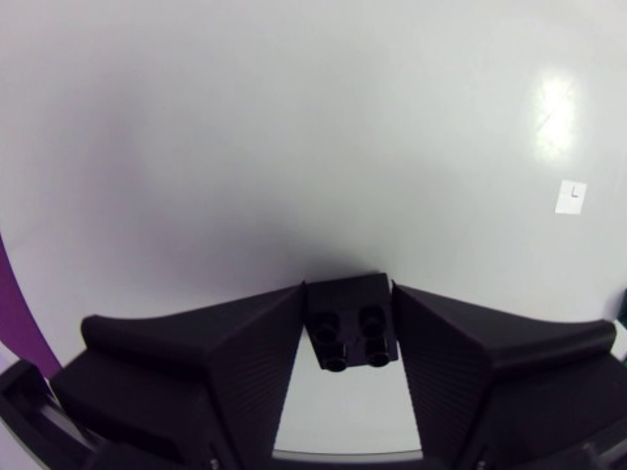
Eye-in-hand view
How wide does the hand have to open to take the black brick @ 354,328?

3.1 cm

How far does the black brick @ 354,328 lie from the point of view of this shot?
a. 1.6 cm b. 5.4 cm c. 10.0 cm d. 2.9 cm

c

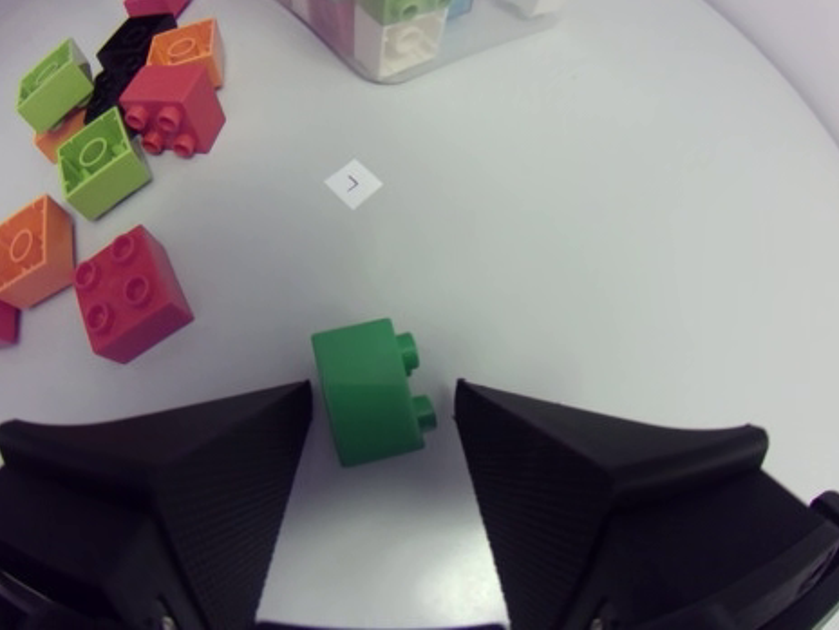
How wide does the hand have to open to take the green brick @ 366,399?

1.9 cm

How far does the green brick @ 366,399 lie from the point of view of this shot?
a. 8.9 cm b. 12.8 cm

a

